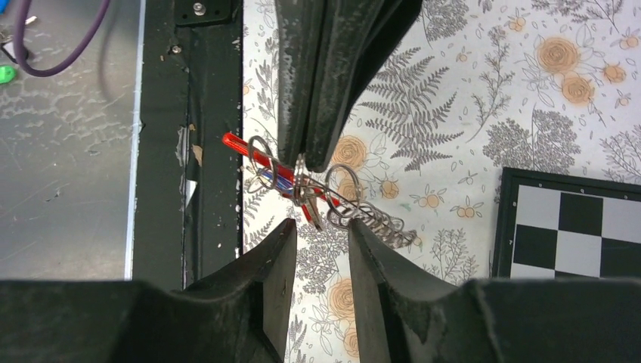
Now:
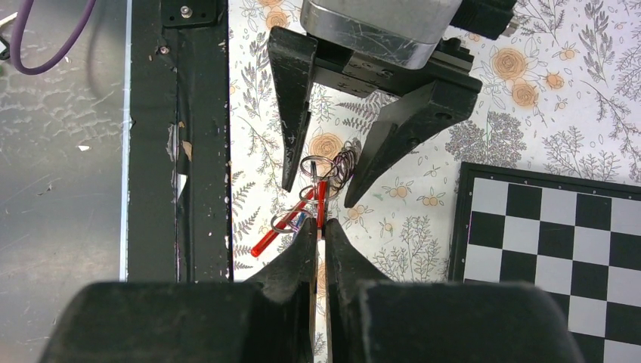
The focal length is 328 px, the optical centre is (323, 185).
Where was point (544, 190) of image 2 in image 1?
[606, 200]
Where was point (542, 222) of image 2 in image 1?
[604, 239]
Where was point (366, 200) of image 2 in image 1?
[391, 209]
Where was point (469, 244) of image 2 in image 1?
[513, 263]
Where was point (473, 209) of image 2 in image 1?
[518, 222]
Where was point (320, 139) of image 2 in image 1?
[340, 142]
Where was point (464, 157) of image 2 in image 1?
[505, 162]
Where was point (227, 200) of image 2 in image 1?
[238, 208]
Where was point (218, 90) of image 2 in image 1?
[231, 90]
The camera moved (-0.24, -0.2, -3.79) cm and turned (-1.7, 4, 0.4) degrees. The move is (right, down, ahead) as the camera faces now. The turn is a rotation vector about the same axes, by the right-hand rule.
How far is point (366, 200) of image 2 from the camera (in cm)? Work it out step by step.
In image 1: (391, 209)
Lens distortion: small
Without the rotation = (391, 209) rotated by (1.7, -4, -0.4) degrees = (367, 199)
Shift in x = 367 - 366 = 1 px, too small to triangulate
Depth by eye ~ 37.2 cm
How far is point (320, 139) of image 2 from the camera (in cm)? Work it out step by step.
In image 1: (340, 142)
Lens distortion: small
Without the rotation = (340, 142) rotated by (1.7, -4, -0.4) degrees = (317, 132)
Shift in y = 132 - 139 = -7 px, too small to triangulate
Depth by eye ~ 38.2 cm
